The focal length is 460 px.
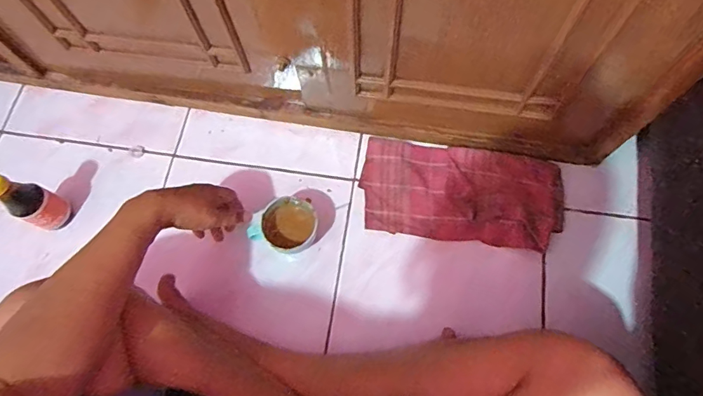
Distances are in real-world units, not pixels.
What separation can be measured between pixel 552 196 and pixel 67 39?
2.592ft

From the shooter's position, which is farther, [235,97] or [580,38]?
[235,97]

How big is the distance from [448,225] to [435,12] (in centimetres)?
32.3

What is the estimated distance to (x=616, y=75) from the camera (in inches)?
21.69

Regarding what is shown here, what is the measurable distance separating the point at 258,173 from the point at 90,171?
0.30m

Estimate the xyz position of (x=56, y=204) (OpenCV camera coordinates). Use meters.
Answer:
(-0.465, 0.011, 0.730)

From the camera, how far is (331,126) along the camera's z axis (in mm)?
772

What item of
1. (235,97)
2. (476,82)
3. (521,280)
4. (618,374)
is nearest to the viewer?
(618,374)

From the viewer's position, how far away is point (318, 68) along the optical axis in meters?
0.70

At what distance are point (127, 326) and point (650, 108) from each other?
0.68 meters

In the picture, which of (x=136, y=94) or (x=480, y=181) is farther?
(x=136, y=94)

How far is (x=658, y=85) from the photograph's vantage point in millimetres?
544

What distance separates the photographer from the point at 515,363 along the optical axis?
1.568 feet

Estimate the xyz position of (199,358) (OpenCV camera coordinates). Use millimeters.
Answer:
(-173, 184, 525)

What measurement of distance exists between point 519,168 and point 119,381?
0.60 metres

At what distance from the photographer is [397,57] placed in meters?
0.59

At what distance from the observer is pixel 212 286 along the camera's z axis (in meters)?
0.72

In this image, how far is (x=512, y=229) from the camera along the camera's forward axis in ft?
2.25

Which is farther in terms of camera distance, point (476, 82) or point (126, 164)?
point (126, 164)

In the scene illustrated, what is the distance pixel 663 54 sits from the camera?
50.6cm

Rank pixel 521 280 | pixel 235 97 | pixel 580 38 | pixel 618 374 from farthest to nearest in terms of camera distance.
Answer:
pixel 235 97 > pixel 521 280 > pixel 580 38 > pixel 618 374

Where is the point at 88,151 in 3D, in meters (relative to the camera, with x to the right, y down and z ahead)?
(-0.463, -0.082, 0.813)

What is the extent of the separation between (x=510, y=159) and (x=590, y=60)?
221 millimetres
